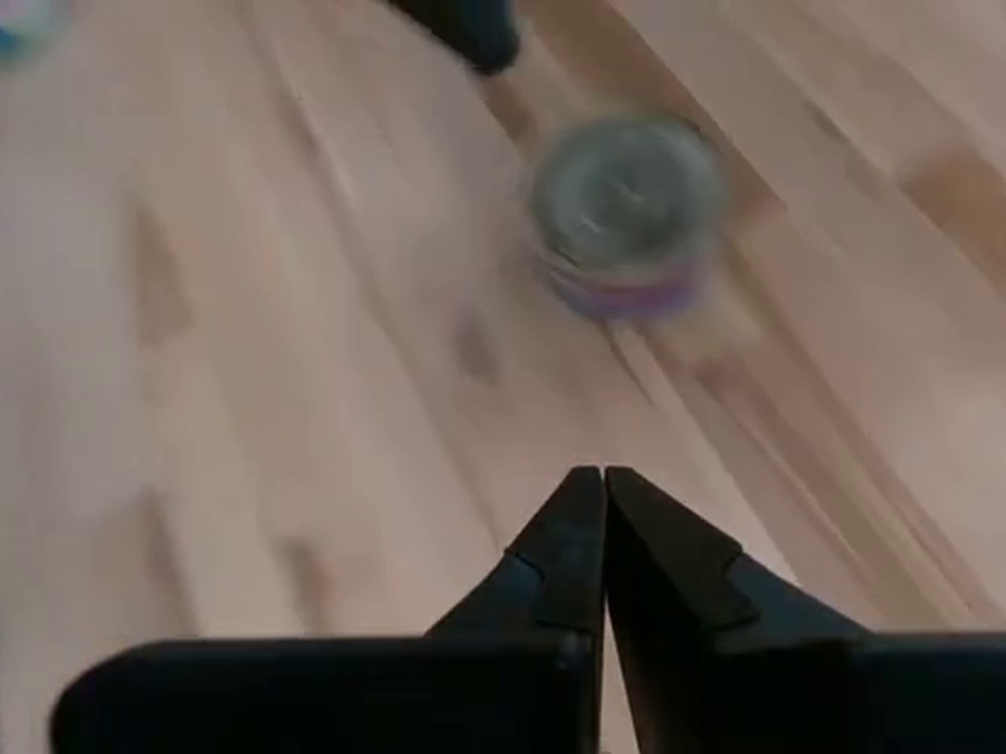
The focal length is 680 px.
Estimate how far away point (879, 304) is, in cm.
27.7
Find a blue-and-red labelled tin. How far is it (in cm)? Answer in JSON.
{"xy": [613, 279], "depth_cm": 27.4}
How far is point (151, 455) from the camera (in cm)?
31.3
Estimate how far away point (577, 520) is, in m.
0.083
